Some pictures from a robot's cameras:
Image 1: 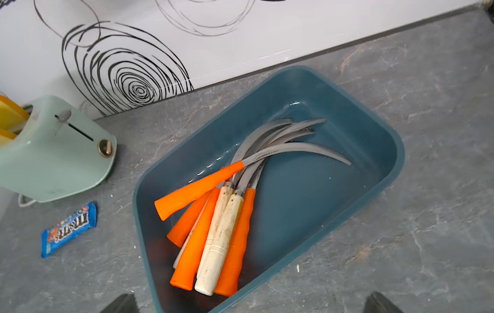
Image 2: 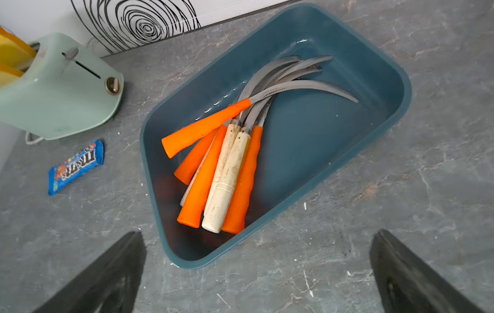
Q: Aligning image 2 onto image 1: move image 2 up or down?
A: Down
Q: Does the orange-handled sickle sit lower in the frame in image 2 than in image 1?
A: No
